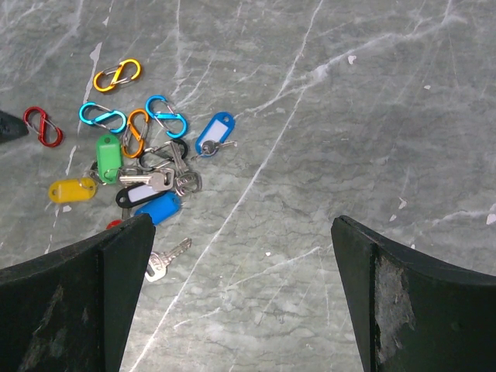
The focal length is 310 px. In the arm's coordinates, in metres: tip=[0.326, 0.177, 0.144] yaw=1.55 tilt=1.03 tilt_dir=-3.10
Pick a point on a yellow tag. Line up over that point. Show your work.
Yellow tag: pixel (66, 190)
Spot straight below the gripper: (263, 222)
Offset right in the image: about -0.194 m
Offset up in the image: about 0.030 m
Image right, in the arm's axes = (cos(yaw), sin(yaw)) = (cos(1.55), sin(1.55)) = (0.021, 1.000)
Image up, in the arm's axes = (-sin(yaw), cos(yaw)) = (-1.000, 0.021)
Move = offset right * image right + offset up * image up = -0.194 * (0.021, 1.000) + 0.030 * (-1.000, 0.021) = (-0.034, -0.193) m
Goal = tip + move = (0.326, 0.177) + (-0.034, -0.193) = (0.292, -0.016) m
Length of the move = sqrt((-0.034)^2 + (-0.193)^2) = 0.196 m
Lined up before moving (within 0.02 m)? 0.196 >= 0.02, so no
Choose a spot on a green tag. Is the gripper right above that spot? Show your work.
Green tag: pixel (109, 159)
Spot straight below the gripper: (263, 222)
Offset right in the image: about -0.150 m
Offset up in the image: about 0.060 m
Image right, in the arm's axes = (cos(yaw), sin(yaw)) = (cos(1.55), sin(1.55)) = (0.021, 1.000)
Image up, in the arm's axes = (-sin(yaw), cos(yaw)) = (-1.000, 0.021)
Move = offset right * image right + offset up * image up = -0.150 * (0.021, 1.000) + 0.060 * (-1.000, 0.021) = (-0.063, -0.149) m
Goal = tip + move = (0.326, 0.177) + (-0.063, -0.149) = (0.263, 0.028) m
Length of the move = sqrt((-0.063)^2 + (-0.149)^2) = 0.162 m
Lined up (within 0.02 m)? 0.162 >= 0.02, so no
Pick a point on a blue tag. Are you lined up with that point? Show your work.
Blue tag: pixel (219, 128)
Spot straight below the gripper: (263, 222)
Offset right in the image: about -0.043 m
Offset up in the image: about 0.090 m
Image right, in the arm's axes = (cos(yaw), sin(yaw)) = (cos(1.55), sin(1.55)) = (0.021, 1.000)
Image up, in the arm's axes = (-sin(yaw), cos(yaw)) = (-1.000, 0.021)
Move = offset right * image right + offset up * image up = -0.043 * (0.021, 1.000) + 0.090 * (-1.000, 0.021) = (-0.091, -0.041) m
Goal = tip + move = (0.326, 0.177) + (-0.091, -0.041) = (0.235, 0.136) m
Length of the move = sqrt((-0.091)^2 + (-0.041)^2) = 0.100 m
Lined up (within 0.02 m)? 0.100 >= 0.02, so no
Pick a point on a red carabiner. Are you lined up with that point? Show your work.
Red carabiner: pixel (43, 120)
Spot straight below the gripper: (263, 222)
Offset right in the image: about -0.225 m
Offset up in the image: about 0.101 m
Image right, in the arm's axes = (cos(yaw), sin(yaw)) = (cos(1.55), sin(1.55)) = (0.021, 1.000)
Image up, in the arm's axes = (-sin(yaw), cos(yaw)) = (-1.000, 0.021)
Move = offset right * image right + offset up * image up = -0.225 * (0.021, 1.000) + 0.101 * (-1.000, 0.021) = (-0.106, -0.223) m
Goal = tip + move = (0.326, 0.177) + (-0.106, -0.223) = (0.220, -0.046) m
Length of the move = sqrt((-0.106)^2 + (-0.223)^2) = 0.247 m
Lined up (within 0.02 m)? 0.247 >= 0.02, so no
